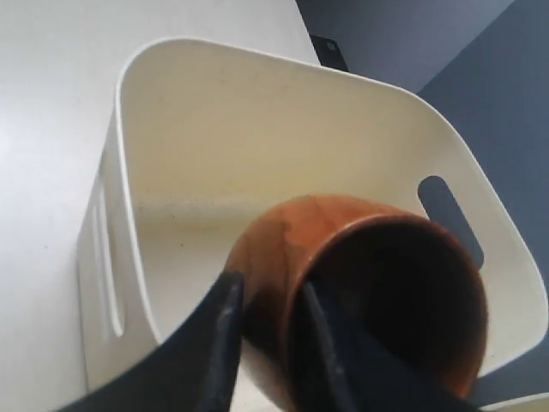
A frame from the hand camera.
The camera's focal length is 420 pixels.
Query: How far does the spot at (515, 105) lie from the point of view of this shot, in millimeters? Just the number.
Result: 691
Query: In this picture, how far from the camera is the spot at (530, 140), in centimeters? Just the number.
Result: 66.4
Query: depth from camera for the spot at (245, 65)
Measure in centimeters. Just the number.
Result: 24.0
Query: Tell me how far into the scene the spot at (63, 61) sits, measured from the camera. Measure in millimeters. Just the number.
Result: 348
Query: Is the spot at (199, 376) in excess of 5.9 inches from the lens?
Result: No
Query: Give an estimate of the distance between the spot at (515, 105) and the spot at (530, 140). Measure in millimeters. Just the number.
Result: 66
